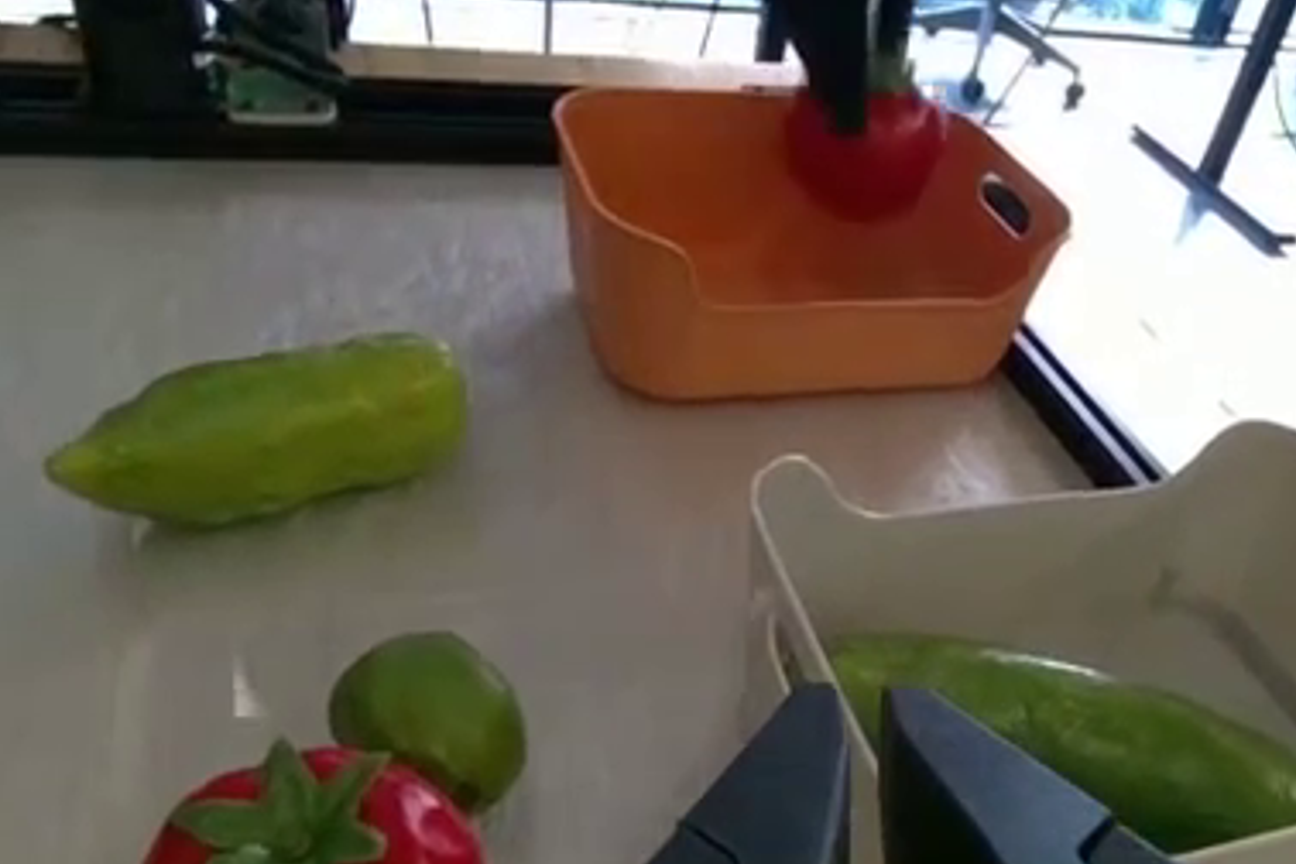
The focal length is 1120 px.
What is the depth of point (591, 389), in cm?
45.6
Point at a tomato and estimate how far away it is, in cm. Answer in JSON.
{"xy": [865, 149], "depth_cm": 47.9}
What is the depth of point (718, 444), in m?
0.440
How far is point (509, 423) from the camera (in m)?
0.429
